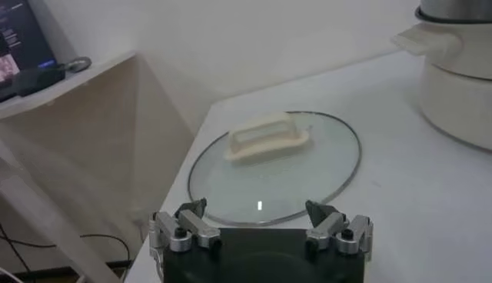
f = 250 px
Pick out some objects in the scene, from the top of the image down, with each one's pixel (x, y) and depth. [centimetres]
- computer monitor: [24, 45]; 68.5 cm
- white electric pot: [456, 94]; 27.9 cm
- glass pot lid: [274, 188]; 34.9 cm

